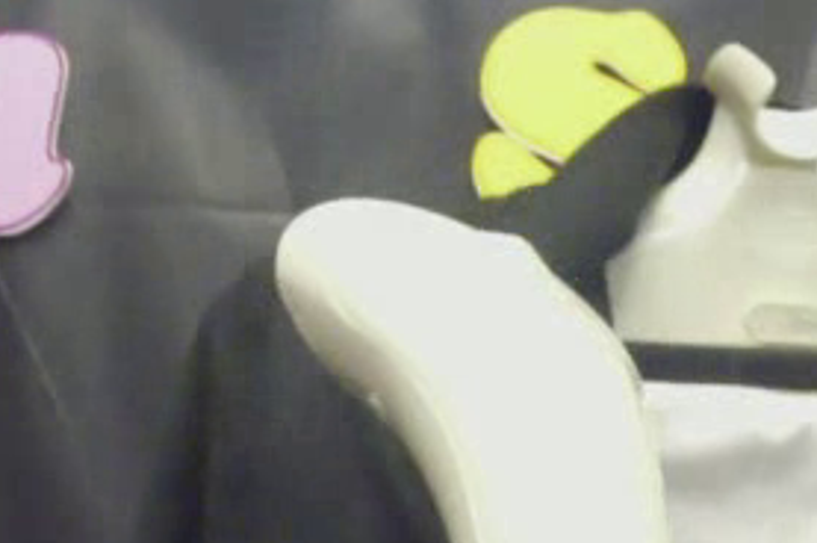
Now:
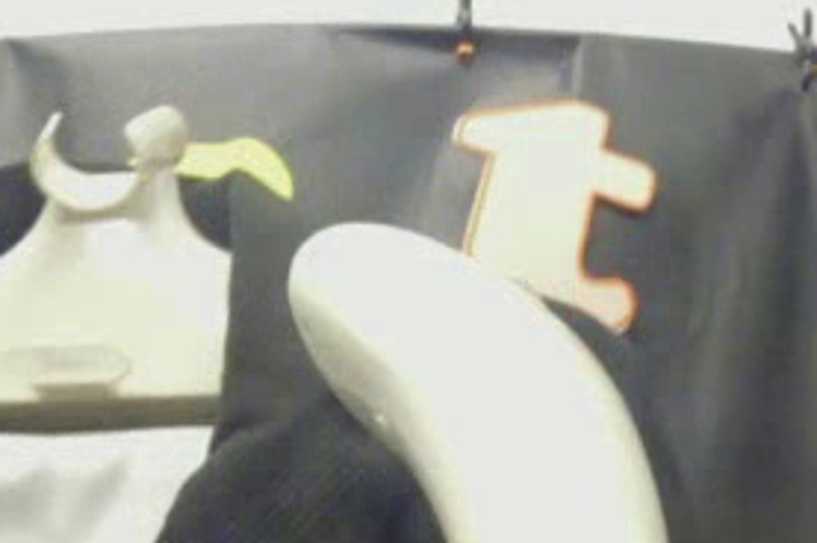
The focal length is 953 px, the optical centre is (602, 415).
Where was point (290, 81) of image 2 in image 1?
out of view
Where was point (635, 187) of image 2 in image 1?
out of view
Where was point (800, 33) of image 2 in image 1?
out of view
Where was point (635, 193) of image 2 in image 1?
out of view
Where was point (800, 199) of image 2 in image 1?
out of view
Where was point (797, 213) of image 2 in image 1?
out of view
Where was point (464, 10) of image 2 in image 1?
out of view
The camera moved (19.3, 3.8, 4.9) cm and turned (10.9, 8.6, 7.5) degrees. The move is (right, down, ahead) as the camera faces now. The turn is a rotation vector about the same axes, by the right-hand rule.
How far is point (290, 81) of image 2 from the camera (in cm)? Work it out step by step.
Match in image 1: out of view, so can't triangulate
Estimated depth: about 83.5 cm
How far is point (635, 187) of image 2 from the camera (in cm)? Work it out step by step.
Match in image 1: out of view, so can't triangulate
Estimated depth: about 91.1 cm
